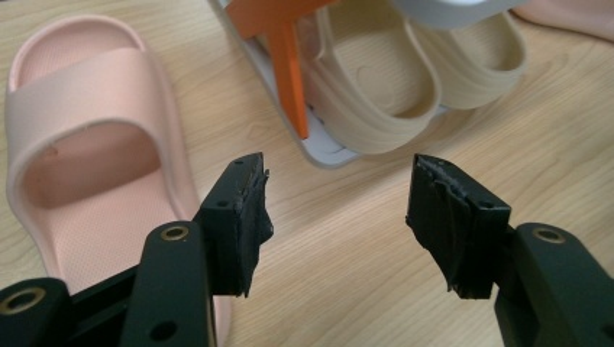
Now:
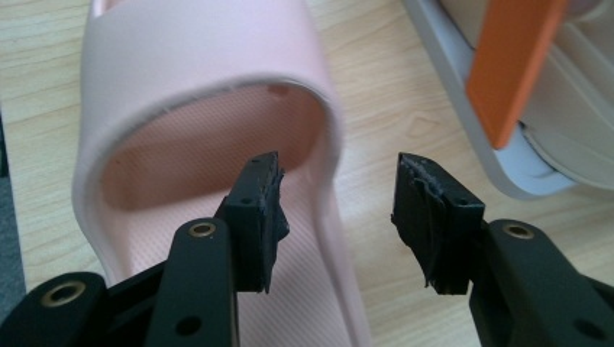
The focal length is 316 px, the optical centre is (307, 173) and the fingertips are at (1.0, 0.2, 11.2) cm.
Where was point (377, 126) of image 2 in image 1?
[225, 135]
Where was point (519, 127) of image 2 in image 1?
[319, 124]
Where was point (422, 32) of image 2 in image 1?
[254, 67]
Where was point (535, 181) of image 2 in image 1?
[331, 156]
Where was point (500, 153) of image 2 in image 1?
[305, 141]
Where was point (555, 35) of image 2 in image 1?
[312, 66]
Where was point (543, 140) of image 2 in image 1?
[332, 129]
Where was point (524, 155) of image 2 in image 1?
[324, 140]
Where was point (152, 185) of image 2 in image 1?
[64, 191]
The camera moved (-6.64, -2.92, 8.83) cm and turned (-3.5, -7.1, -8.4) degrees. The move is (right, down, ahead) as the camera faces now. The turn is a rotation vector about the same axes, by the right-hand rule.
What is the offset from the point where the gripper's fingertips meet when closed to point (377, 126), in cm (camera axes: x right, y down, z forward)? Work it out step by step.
Match in image 1: (225, 135)
Lens distortion: small
Corrected for the turn = (225, 135) rotated by (3.5, 7.1, 8.4) degrees = (273, 108)
Shift in x = 273 - 377 = -104 px
Pixels from centre = 273 - 307 = -34 px
Depth = (focal length * move right - pixels from centre * move ahead) / shift = (316 * (-6.64) - (-34) * 8.83) / (-104) = (-2098.24 - (-300.22)) / (-104) = -1798.02 / (-104) = 17.3 cm
Right of the camera = (x - centre x) * depth / focal length = (377 - 307) * 17.3 / 316 = 3.8 cm
Down from the camera = (y - centre y) * depth / focal length = (126 - 173) * 17.3 / 316 = -2.6 cm
Offset = (right, down, depth) - fingertips = (3.8, -2.6, 17.3) - (1.0, 0.2, 11.2) = (2.8, -2.8, 6.1) cm
Between the fingers? no
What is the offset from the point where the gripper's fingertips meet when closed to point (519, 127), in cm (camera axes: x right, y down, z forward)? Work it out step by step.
Match in image 1: (319, 124)
Lens distortion: small
Corrected for the turn = (319, 124) rotated by (3.5, 7.1, 8.4) degrees = (368, 108)
Shift in x = 368 - 519 = -151 px
Pixels from centre = 368 - 307 = 61 px
Depth = (focal length * move right - pixels from centre * move ahead) / shift = (316 * (-6.64) - 61 * 8.83) / (-151) = (-2098.24 - 538.63) / (-151) = -2636.87 / (-151) = 17.5 cm
Right of the camera ~ 11.9 cm
Down from the camera ~ -2.6 cm
Offset = (right, down, depth) - fingertips = (11.9, -2.6, 17.5) - (1.0, 0.2, 11.2) = (10.9, -2.8, 6.3) cm
Between the fingers? no
